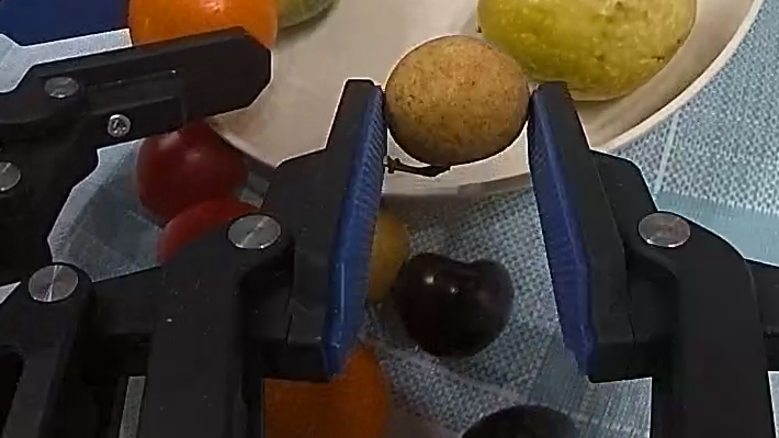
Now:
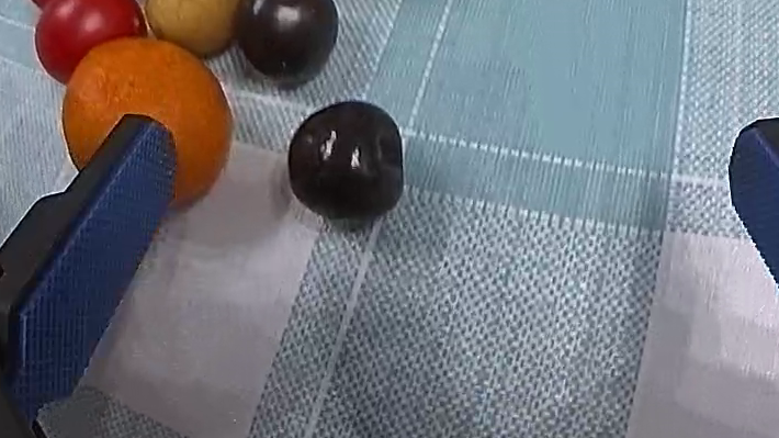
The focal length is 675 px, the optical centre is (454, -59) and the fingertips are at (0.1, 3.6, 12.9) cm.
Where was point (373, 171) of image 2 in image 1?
out of view
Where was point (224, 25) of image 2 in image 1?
[382, 288]
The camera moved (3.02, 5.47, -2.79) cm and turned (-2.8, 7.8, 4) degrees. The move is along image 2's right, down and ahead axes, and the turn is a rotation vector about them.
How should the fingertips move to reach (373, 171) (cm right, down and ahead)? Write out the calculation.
Match in image 1: out of view, so can't triangulate
Estimated depth ≈ 13.7 cm
Right of the camera ≈ -1.7 cm
Down from the camera ≈ 4.9 cm
Offset = (right, down, depth) − fingertips = (-1.7, 4.9, 13.7) − (0.1, 3.6, 12.9) = (-1.8, 1.3, 0.8) cm
Between the fingers? maybe
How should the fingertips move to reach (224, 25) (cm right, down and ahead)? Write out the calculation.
Match in image 1: (382, 288)
Lens distortion: too large to triangulate
Estimated depth ≈ 17.1 cm
Right of the camera ≈ -6.1 cm
Down from the camera ≈ 2.2 cm
Offset = (right, down, depth) − fingertips = (-6.1, 2.2, 17.1) − (0.1, 3.6, 12.9) = (-6.2, -1.4, 4.2) cm
Between the fingers? no
